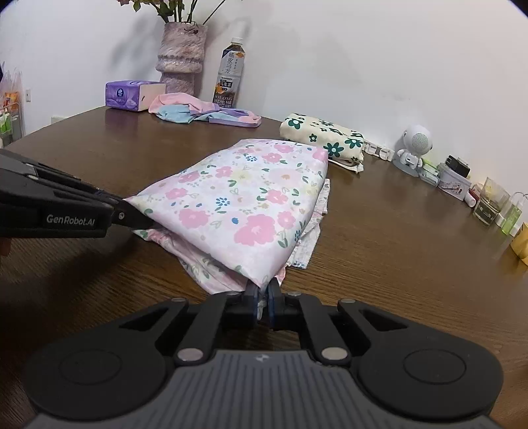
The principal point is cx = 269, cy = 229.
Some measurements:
Provide the 3D position vector of the vase in the camera's frame, axes x right, y down, z forward, in millimetres.
(-212, -452, 501)
